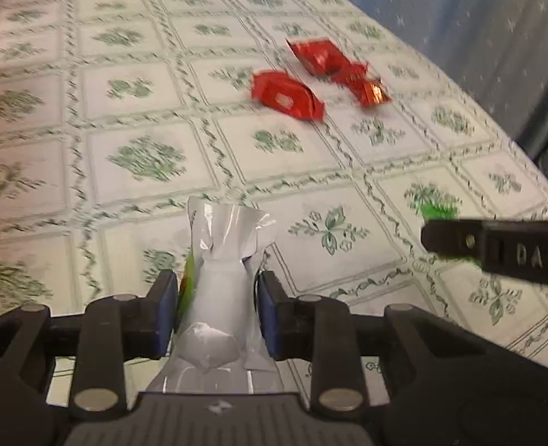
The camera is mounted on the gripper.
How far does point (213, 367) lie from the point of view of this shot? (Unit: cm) about 12 cm
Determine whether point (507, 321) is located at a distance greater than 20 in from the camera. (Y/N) N
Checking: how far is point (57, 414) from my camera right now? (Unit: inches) about 2 in
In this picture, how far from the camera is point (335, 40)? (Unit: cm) about 45 cm
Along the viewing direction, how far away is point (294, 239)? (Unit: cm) about 26 cm
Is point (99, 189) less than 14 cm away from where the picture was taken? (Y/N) N
